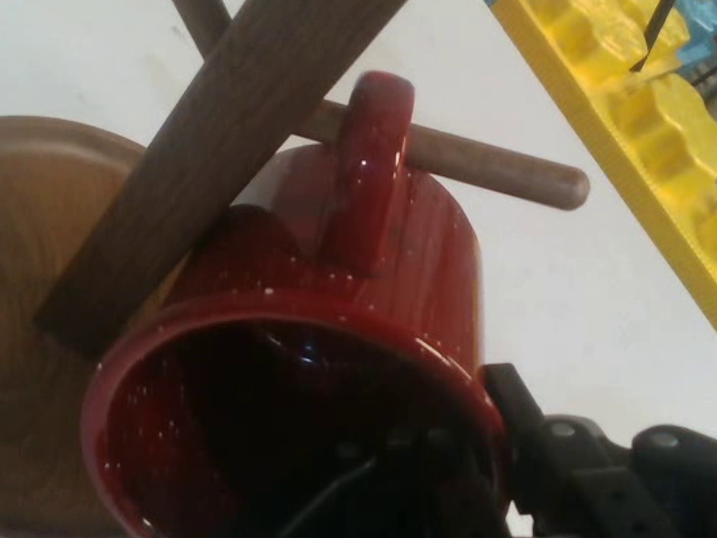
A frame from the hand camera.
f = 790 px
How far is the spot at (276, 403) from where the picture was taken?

about 22.0 cm

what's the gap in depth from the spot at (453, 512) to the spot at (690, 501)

about 2.5 cm

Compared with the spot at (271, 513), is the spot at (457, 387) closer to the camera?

no

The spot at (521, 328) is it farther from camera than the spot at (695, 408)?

no

